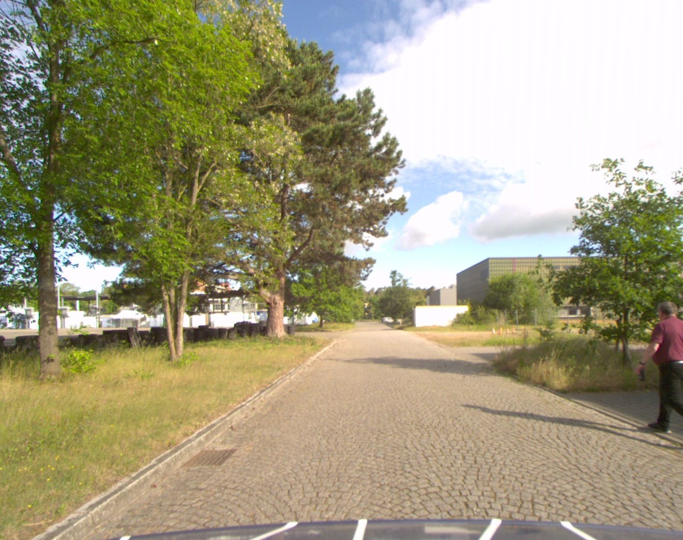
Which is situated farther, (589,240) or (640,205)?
(589,240)

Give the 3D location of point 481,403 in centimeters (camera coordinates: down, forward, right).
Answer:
(260, 726, 273)

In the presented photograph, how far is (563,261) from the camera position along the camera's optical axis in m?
59.3

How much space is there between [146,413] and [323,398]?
3453 mm

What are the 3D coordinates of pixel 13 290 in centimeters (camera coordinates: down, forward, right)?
(49, 895, -700)

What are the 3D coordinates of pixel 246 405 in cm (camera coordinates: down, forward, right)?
(259, 738, -180)

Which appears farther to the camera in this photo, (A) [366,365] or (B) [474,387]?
(A) [366,365]

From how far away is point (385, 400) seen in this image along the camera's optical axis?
25.1 ft

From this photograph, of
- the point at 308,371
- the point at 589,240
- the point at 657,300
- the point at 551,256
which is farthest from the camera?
the point at 551,256

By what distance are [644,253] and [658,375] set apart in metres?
5.70

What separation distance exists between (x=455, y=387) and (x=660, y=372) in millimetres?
4826

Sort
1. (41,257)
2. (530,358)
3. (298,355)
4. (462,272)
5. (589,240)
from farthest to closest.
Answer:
(462,272) > (298,355) > (530,358) > (589,240) > (41,257)

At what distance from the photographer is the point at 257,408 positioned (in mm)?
7419

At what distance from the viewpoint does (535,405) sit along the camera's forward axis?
7.27 meters

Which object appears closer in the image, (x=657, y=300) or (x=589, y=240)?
(x=657, y=300)

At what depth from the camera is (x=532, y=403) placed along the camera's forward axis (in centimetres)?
731

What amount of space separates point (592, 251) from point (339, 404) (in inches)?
321

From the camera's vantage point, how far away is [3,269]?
28.9 ft

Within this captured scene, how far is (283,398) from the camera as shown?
857 cm

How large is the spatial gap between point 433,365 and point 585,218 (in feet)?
20.6

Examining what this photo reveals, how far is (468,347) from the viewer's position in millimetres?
20139

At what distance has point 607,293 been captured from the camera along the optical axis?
8.98 meters

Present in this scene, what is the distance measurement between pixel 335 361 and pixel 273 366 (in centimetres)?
376
